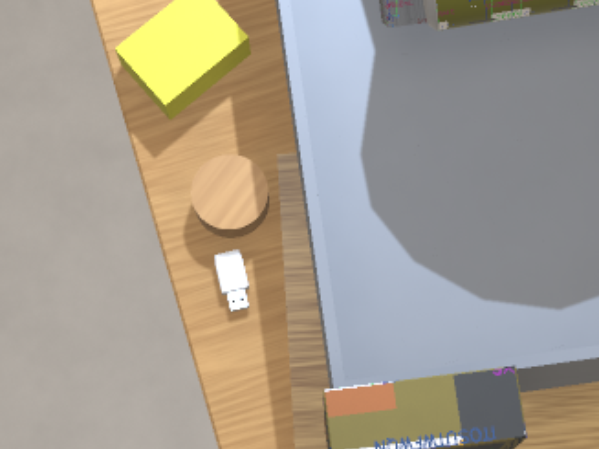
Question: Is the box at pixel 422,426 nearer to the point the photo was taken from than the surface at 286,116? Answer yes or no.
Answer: Yes.

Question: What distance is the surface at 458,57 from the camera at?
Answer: 1044 mm.

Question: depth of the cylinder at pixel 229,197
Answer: 1004 mm.

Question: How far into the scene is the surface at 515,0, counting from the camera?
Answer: 945 mm.

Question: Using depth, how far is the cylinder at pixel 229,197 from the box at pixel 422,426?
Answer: 249 mm.

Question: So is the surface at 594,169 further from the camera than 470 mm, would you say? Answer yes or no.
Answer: Yes.

